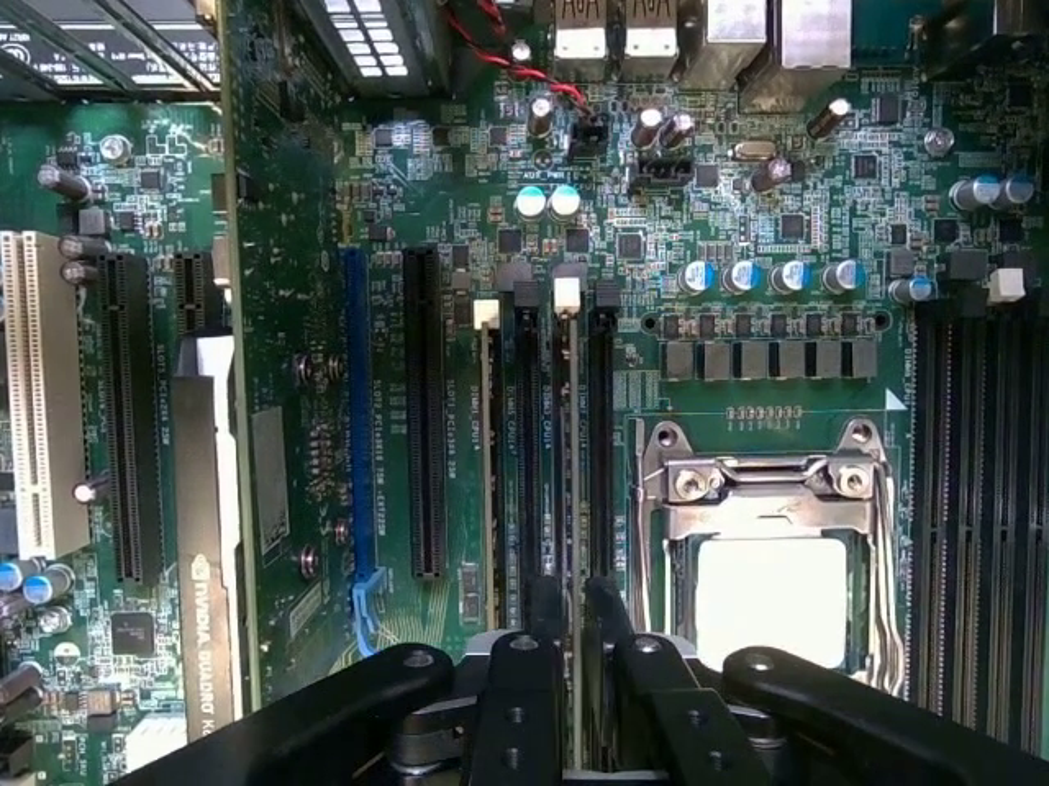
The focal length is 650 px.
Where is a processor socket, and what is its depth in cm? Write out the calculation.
Pixel: (767, 557)
Edge pixels: (634, 560), (893, 555)
Apparent size = sqrt((893 - 634)**2 + (560 - 555)**2) = 259 px
Actual size ~ 7.5 cm
Distance = focal length * actual size / apparent size = 650 * 7.5 / 259 = 18.8 cm
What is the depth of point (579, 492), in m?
0.181
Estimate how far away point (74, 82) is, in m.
0.169
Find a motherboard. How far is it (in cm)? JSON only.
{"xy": [297, 244], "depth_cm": 13.6}
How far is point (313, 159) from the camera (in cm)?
14.7
